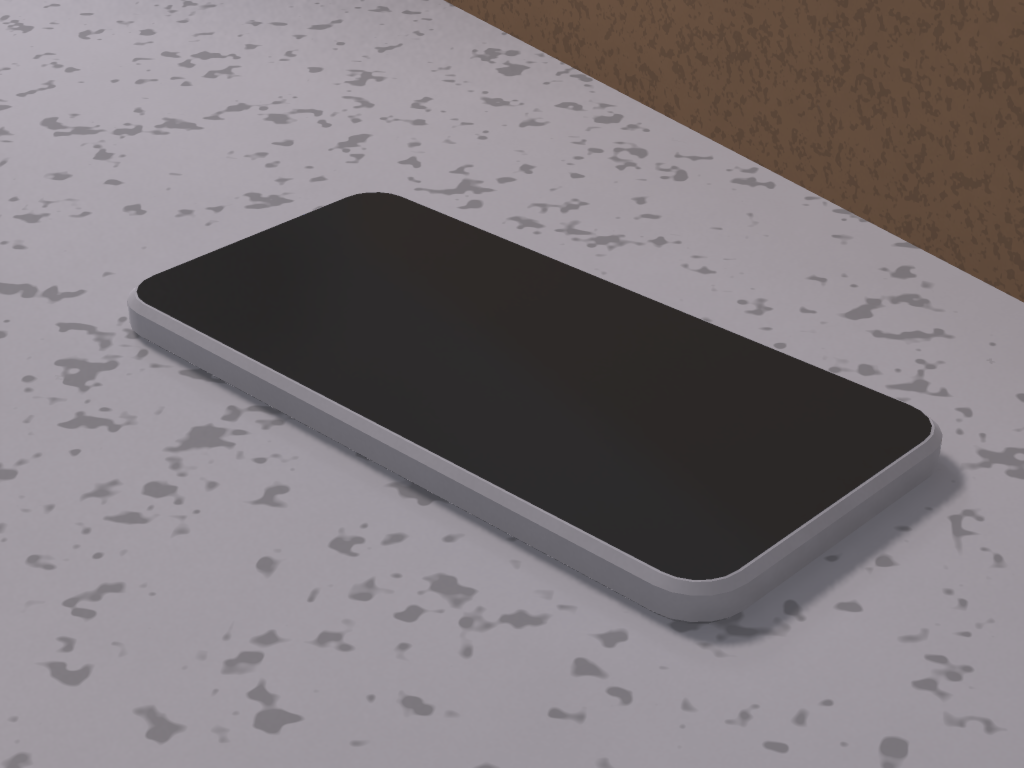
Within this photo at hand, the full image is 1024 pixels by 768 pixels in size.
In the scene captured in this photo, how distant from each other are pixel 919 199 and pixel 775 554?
135mm

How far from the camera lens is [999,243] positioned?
0.39 m

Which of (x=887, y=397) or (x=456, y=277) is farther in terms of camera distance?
(x=456, y=277)

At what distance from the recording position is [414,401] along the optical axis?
336mm

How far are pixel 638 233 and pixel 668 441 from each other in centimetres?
10.1

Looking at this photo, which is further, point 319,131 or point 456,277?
point 319,131

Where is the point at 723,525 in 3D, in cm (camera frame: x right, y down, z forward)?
(3.4, 2.3, 30.2)

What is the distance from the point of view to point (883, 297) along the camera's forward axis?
15.33 inches

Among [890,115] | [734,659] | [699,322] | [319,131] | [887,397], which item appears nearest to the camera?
[734,659]

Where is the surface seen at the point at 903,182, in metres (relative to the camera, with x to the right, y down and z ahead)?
(0.085, -0.044, 0.408)

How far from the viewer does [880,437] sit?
32.6 cm

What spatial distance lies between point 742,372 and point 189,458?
0.10m

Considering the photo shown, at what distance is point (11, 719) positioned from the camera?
10.78 inches

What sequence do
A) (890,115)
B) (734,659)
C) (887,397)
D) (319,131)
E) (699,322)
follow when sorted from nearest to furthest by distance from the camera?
(734,659), (887,397), (699,322), (890,115), (319,131)

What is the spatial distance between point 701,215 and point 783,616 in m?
0.15

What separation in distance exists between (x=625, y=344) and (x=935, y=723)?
0.11 meters

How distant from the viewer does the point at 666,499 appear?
30.9 cm

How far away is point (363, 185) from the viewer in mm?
439

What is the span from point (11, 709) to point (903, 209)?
22.5 cm

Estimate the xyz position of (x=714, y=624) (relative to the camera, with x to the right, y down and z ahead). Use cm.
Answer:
(3.2, 3.7, 29.3)

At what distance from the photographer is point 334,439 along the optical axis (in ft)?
1.11

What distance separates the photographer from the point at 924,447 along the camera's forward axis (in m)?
0.32

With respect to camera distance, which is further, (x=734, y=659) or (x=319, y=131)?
(x=319, y=131)
